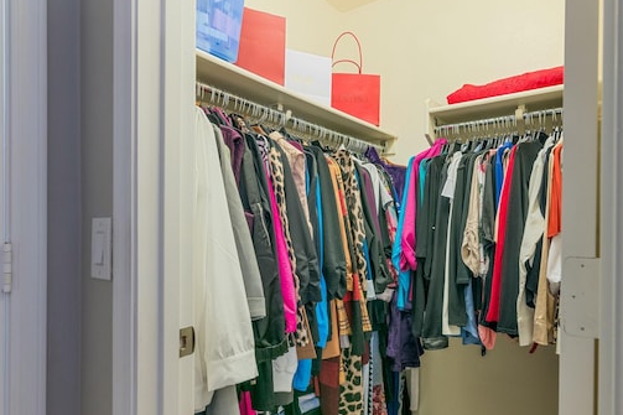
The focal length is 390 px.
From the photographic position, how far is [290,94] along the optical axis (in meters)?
1.59

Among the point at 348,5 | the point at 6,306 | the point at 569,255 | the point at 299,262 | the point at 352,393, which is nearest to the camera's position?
the point at 569,255

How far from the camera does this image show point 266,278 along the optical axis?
118 cm

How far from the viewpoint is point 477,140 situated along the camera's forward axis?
1.87m

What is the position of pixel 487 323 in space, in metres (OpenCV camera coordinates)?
(0.72, 0.48, 1.53)

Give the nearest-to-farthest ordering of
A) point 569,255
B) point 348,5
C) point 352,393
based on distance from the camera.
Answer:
point 569,255
point 352,393
point 348,5

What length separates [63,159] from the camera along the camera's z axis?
2.81 ft

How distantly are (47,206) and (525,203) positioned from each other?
1.52 metres

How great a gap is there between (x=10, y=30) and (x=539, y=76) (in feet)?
6.01

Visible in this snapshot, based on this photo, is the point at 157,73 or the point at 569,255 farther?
the point at 157,73

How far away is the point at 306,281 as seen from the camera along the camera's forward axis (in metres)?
1.33

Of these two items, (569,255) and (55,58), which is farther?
(55,58)

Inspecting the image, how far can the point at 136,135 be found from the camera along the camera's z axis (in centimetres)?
73

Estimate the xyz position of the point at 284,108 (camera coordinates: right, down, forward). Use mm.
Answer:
(-113, -427, 1740)

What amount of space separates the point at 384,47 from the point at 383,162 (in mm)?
825

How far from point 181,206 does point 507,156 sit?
1371mm

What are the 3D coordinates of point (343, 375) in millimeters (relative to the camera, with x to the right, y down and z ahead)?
(140, 723, 1631)

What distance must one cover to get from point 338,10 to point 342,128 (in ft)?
3.29

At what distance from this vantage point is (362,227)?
172 centimetres

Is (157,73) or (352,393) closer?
(157,73)

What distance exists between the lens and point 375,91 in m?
2.14

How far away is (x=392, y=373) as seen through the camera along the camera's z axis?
80.8 inches

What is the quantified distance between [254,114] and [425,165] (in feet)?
2.67
